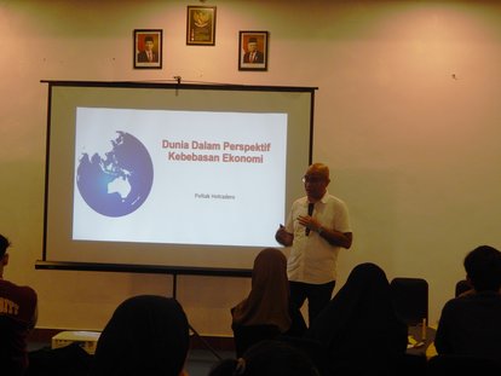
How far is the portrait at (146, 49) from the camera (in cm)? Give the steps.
Endpoints: (147, 29), (147, 69)
Real size: about 35.3 cm
Apparent size = 69 - 29 = 40 px
Focal length: about 1250 px
Depth = focal length * real size / apparent size = 1250 * 35.3 / 40 = 1103.1 cm
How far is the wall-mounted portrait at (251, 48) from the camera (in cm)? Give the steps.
Endpoints: (253, 30), (253, 71)
Real size: about 35.5 cm
Apparent size = 71 - 30 = 41 px
Depth = focal length * real size / apparent size = 1250 * 35.5 / 41 = 1082.3 cm
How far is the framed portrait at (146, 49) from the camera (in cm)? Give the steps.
Endpoints: (147, 29), (147, 69)
Real size: about 35.4 cm
Apparent size = 69 - 29 = 40 px
Depth = focal length * real size / apparent size = 1250 * 35.4 / 40 = 1106.2 cm
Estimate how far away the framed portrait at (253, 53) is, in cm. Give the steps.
Endpoints: (253, 30), (253, 71)
Real size: about 35.5 cm
Apparent size = 71 - 30 = 41 px
Depth = focal length * real size / apparent size = 1250 * 35.5 / 41 = 1082.3 cm
